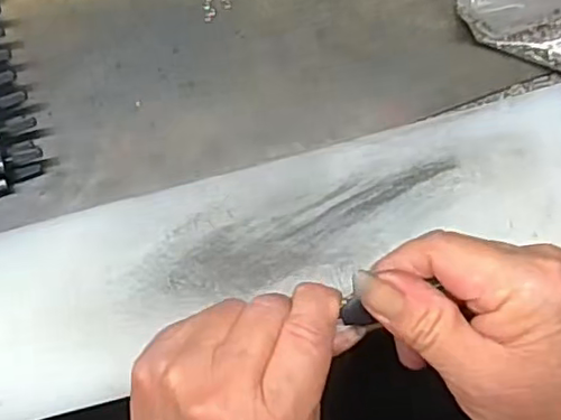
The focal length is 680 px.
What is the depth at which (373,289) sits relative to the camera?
24.6cm

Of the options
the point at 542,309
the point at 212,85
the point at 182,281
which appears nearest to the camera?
the point at 542,309

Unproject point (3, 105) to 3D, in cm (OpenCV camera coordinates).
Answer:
(-14.1, -5.3, 33.5)

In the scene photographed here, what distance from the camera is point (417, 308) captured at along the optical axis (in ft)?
0.80

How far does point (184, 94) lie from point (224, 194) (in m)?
0.06

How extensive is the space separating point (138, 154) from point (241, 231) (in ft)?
0.23

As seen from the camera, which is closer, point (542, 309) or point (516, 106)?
point (542, 309)

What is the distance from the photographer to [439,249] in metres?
0.25

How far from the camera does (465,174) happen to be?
0.35m

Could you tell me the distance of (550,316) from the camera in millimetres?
229

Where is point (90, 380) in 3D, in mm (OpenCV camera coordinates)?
(-90, 81, 317)

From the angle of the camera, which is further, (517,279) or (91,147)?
(91,147)

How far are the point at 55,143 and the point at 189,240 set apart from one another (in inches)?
3.56

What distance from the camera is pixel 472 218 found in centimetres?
34.5

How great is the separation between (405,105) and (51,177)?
19.0 cm

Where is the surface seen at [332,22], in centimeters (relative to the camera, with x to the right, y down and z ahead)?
(2.8, -10.3, 37.2)

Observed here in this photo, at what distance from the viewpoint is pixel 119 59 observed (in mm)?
361

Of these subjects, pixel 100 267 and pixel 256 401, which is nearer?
pixel 256 401

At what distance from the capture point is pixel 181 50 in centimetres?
36.4

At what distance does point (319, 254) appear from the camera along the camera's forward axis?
0.34 m

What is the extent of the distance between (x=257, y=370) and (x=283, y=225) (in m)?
0.11

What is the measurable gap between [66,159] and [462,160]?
0.20 meters

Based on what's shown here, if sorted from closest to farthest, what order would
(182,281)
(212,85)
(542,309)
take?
(542,309)
(182,281)
(212,85)
